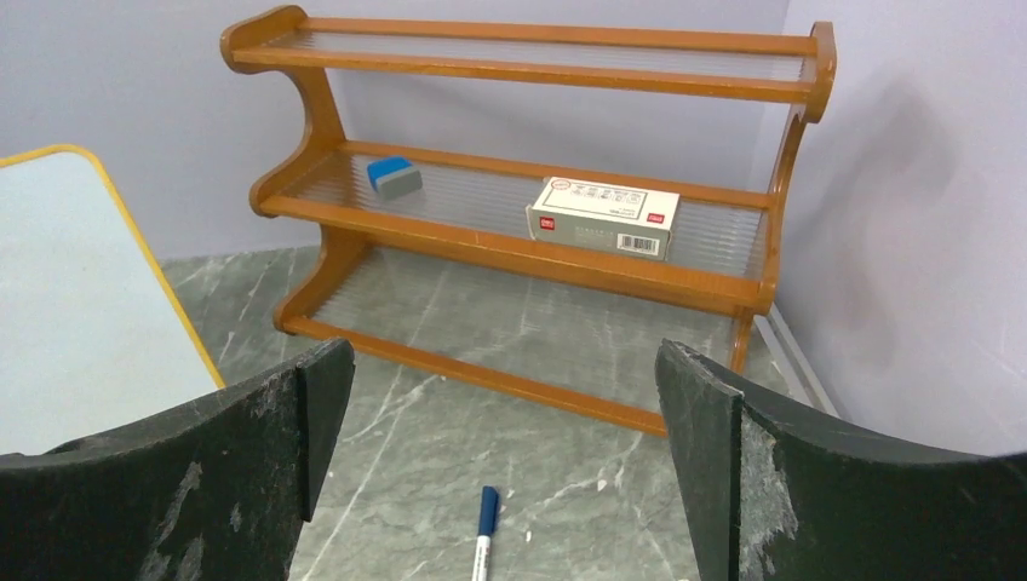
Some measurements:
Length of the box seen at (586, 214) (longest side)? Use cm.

11.2 cm

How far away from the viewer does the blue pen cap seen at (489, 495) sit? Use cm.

43.6 cm

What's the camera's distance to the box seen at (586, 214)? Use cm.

41.6 cm

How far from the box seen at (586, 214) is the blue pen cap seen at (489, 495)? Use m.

0.244 m

